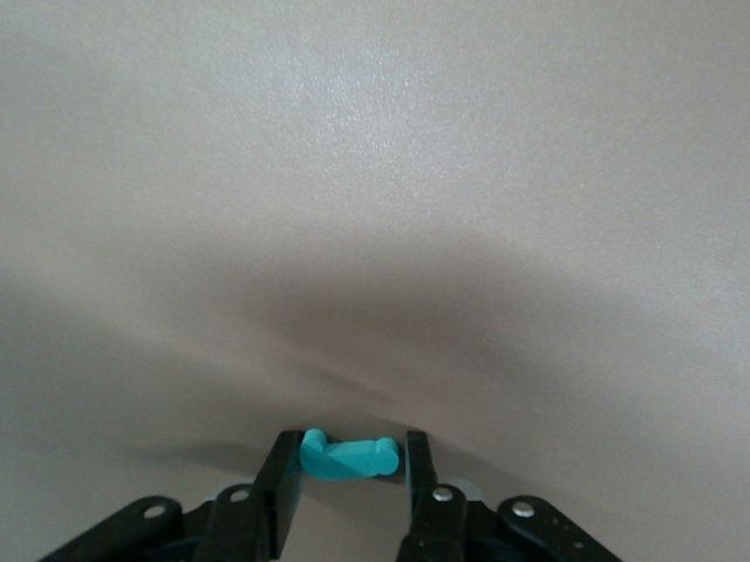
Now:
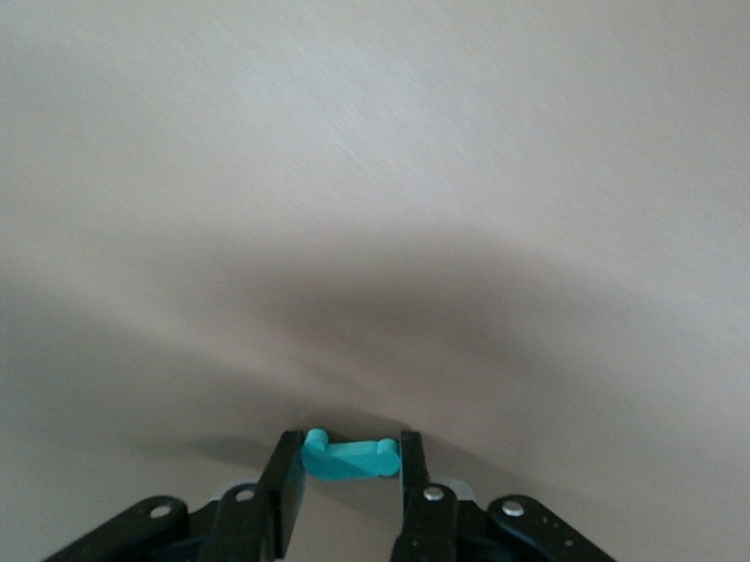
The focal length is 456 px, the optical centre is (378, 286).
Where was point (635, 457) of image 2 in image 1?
[602, 420]
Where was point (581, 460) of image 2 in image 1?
[547, 423]
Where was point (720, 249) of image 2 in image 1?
[687, 203]
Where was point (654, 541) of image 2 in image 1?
[620, 507]
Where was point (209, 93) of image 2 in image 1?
[159, 29]
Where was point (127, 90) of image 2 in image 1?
[70, 24]
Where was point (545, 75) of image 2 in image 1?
[509, 17]
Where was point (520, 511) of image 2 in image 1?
on the gripper
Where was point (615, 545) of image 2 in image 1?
[582, 511]
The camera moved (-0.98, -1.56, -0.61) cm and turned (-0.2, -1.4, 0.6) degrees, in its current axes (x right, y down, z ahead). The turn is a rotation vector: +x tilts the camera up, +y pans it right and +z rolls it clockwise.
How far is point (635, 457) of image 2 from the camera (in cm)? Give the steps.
In image 1: (602, 420)
Lens distortion: small
Corrected for the turn = (602, 420) rotated by (0.2, 1.4, -0.6) degrees = (617, 417)
Shift in y = 417 - 457 = -40 px
Pixels from centre = 417 - 286 = 131 px
Depth = (focal length · move down - pixels from centre · move ahead) / shift = (456 · (-1.56) - 131 · (-0.61)) / (-40) = (-711.36 - (-79.91)) / (-40) = -631.45 / (-40) = 15.8 cm
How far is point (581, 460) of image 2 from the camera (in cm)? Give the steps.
In image 1: (547, 423)
Lens distortion: small
Corrected for the turn = (547, 423) rotated by (0.2, 1.4, -0.6) degrees = (561, 421)
Shift in y = 421 - 460 = -39 px
Pixels from centre = 421 - 286 = 135 px
Depth = (focal length · move down - pixels from centre · move ahead) / shift = (456 · (-1.56) - 135 · (-0.61)) / (-39) = (-711.36 - (-82.35)) / (-39) = -629.01 / (-39) = 16.1 cm
